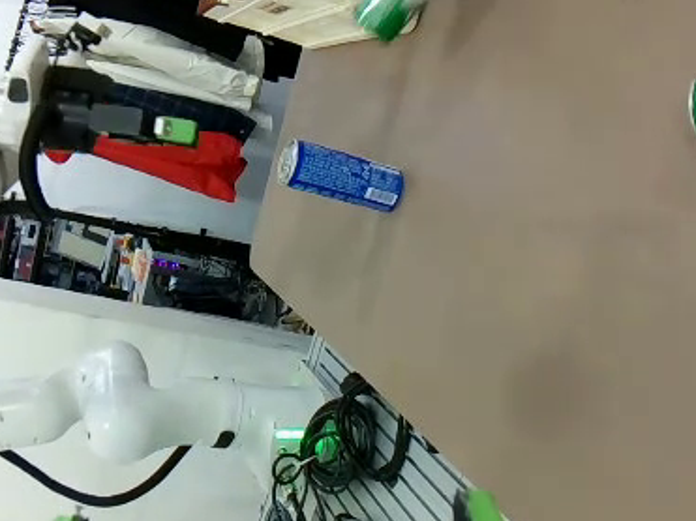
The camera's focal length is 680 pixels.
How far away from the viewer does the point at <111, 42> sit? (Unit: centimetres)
186.7
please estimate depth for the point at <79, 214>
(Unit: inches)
105.3
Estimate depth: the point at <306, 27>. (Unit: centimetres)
95.6
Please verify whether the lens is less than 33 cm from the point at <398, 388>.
no
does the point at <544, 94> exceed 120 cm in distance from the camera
no
